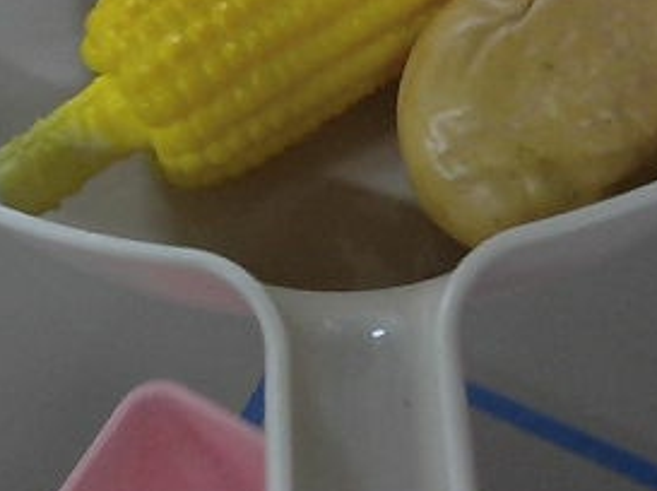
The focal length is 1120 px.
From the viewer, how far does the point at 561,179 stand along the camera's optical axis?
19.3 centimetres

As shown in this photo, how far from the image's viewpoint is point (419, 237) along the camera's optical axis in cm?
21.9

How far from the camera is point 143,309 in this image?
1.619 feet

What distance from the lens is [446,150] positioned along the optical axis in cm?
20.0

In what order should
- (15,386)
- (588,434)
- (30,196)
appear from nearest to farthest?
(30,196) < (588,434) < (15,386)

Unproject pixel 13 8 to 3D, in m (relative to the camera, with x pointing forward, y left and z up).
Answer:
(0.235, 0.067, 0.051)

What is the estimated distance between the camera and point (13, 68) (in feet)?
0.757

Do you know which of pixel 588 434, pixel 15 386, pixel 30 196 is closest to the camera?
pixel 30 196

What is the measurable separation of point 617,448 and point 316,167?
262 millimetres

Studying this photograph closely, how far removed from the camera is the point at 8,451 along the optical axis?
47.1 centimetres

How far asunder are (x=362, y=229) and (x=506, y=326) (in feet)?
0.852

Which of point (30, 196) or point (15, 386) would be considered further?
point (15, 386)

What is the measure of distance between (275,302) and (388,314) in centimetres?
1.8

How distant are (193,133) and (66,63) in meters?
0.040

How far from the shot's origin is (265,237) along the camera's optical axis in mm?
226

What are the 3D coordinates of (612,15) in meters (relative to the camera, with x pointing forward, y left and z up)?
(0.195, -0.050, 0.040)

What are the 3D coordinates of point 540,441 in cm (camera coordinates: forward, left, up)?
(44.9, -8.3, -7.7)

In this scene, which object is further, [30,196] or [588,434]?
[588,434]

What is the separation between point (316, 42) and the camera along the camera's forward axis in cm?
20.5

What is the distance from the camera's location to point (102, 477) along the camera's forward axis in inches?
14.33

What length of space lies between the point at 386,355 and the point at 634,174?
0.057m

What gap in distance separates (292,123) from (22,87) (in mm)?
58
